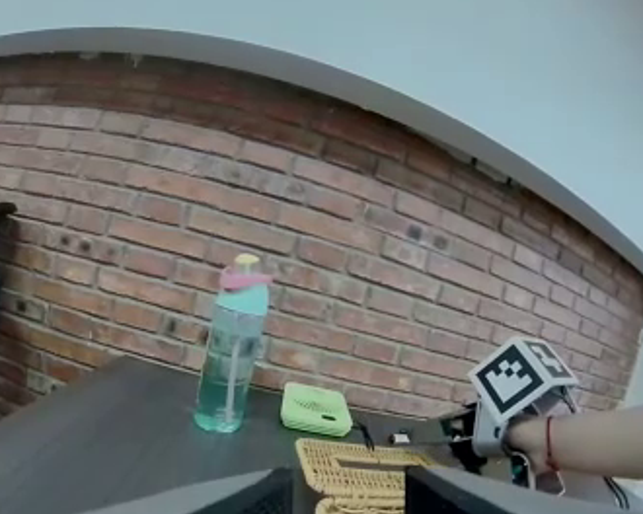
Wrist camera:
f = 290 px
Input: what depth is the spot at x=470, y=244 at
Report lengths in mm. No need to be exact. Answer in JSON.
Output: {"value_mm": 704}
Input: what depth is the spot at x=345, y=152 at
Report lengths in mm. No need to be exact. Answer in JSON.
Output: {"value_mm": 691}
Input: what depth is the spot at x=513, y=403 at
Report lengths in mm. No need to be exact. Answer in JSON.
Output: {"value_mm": 208}
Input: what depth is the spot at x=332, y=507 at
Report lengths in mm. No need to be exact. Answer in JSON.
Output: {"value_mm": 182}
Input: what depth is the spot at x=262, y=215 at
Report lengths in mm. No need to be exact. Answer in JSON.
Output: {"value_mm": 660}
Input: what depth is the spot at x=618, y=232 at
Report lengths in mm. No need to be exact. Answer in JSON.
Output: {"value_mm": 623}
